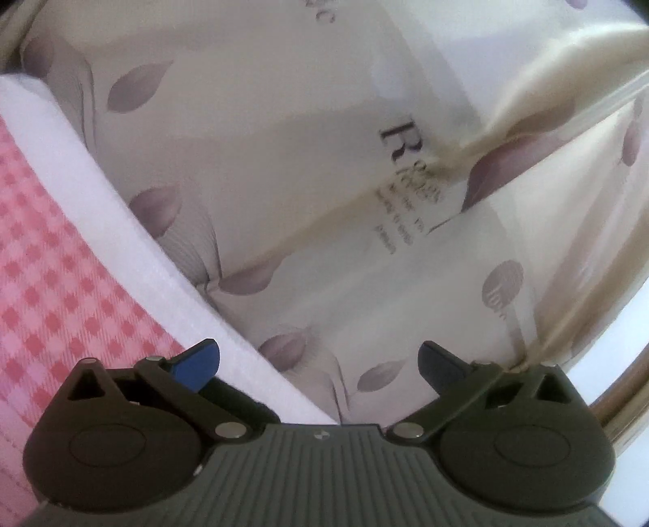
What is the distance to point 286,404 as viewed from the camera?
364 millimetres

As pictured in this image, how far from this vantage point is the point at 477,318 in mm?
415

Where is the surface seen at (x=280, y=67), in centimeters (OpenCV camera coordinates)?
(-4.7, -21.0, 26.6)

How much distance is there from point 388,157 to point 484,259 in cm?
19.5

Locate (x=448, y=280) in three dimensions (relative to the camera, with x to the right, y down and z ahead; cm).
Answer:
(16.6, 1.9, 38.3)

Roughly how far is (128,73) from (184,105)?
0.10 m

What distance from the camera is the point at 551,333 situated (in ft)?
1.41

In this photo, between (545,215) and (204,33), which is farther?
(545,215)

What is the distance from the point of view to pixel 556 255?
378 mm

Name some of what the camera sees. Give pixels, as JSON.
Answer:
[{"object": "pink checked cloth", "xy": [52, 283]}]

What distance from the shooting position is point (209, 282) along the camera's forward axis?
35.4cm

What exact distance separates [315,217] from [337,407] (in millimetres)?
303

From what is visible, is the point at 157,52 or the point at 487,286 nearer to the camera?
the point at 157,52

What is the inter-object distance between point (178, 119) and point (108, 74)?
127mm

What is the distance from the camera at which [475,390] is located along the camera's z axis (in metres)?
0.07

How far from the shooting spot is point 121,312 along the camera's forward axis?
8.57 inches

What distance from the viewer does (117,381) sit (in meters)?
0.08

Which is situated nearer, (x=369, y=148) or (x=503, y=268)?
(x=369, y=148)
